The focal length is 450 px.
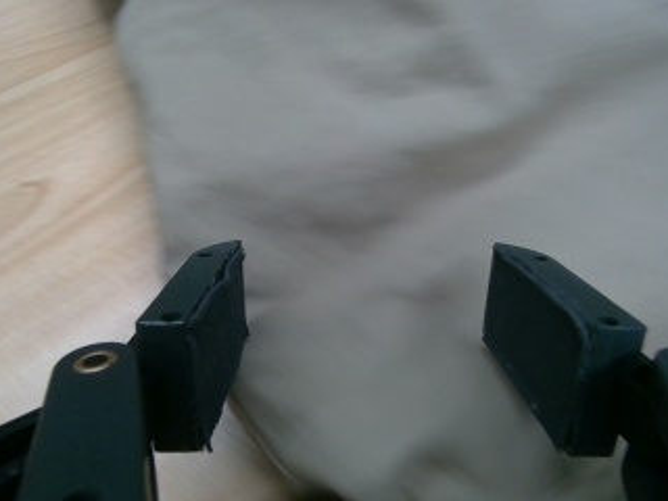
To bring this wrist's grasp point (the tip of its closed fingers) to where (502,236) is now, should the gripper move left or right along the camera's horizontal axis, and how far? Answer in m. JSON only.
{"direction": "right", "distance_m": 0.036}

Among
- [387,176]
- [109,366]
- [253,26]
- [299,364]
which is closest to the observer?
[109,366]

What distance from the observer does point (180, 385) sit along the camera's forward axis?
0.227 ft

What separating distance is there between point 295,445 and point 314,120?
0.096m

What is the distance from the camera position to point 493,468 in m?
0.086

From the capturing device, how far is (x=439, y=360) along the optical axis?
0.315ft

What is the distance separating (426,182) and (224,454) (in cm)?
8.7

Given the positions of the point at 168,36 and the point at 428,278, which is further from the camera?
the point at 168,36

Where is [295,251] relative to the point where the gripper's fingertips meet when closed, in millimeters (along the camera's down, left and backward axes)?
(-7, 16, 0)

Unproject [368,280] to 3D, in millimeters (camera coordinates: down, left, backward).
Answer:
(7, -8, -108)

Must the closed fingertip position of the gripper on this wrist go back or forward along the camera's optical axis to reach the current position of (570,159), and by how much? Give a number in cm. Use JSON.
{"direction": "forward", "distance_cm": 2.1}

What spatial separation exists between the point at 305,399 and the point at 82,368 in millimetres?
43

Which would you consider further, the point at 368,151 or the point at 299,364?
the point at 368,151

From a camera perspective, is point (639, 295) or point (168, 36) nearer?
point (639, 295)

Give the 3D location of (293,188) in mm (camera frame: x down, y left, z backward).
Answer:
(-17, 11, -123)

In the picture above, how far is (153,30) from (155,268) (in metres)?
0.098

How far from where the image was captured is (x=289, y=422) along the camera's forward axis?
8.9 centimetres

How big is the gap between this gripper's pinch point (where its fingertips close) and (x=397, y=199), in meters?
0.025

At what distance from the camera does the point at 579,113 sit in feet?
0.480

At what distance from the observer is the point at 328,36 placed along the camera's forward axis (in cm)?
16.3

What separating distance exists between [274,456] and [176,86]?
126 mm

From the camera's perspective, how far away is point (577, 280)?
0.270 ft

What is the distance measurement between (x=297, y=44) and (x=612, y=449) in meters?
0.150

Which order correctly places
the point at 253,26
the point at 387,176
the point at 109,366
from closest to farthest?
the point at 109,366 < the point at 387,176 < the point at 253,26

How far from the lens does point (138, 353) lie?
0.224ft

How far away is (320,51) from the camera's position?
0.528 feet

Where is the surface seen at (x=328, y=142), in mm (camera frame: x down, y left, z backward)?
(-32, 2, -133)
